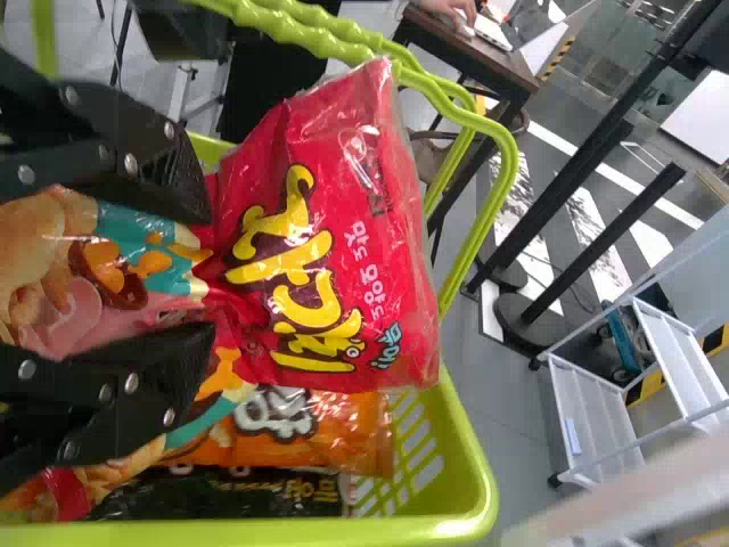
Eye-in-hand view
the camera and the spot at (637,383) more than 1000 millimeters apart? Yes
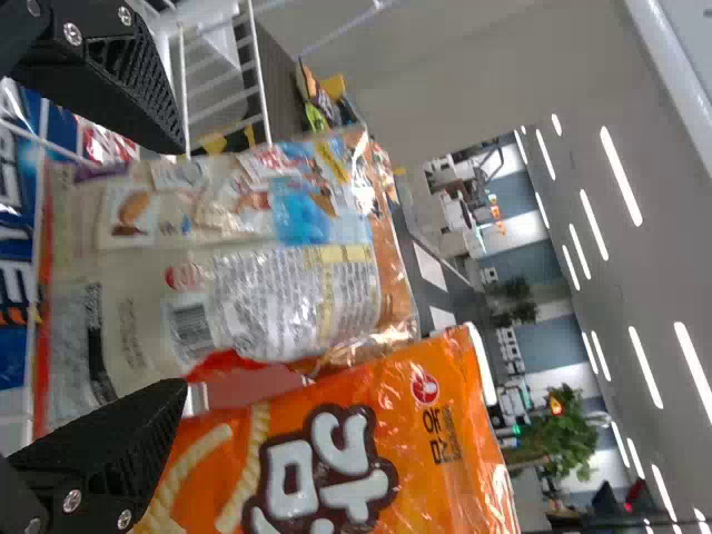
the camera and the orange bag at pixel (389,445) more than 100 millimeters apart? Yes
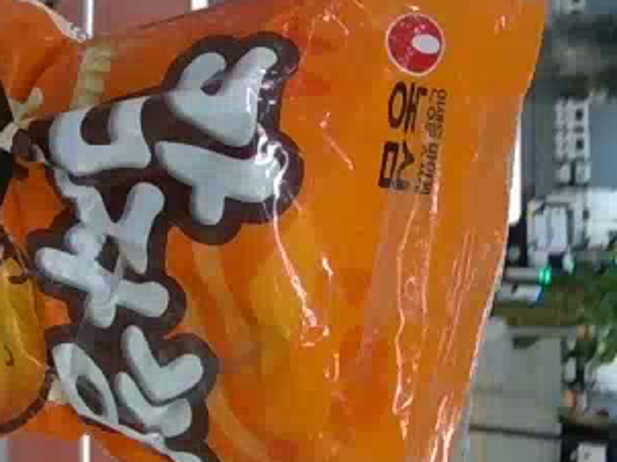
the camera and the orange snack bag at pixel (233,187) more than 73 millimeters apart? Yes
